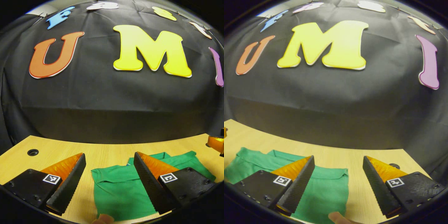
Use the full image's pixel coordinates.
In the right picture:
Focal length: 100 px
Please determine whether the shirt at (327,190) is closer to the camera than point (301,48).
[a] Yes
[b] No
a
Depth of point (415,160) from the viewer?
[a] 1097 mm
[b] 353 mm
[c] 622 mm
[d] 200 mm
b
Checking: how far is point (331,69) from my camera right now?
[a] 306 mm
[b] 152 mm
a
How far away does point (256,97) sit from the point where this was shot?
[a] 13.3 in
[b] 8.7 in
a
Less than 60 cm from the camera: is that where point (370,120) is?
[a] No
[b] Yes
b
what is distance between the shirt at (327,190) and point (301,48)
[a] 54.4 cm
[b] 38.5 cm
a
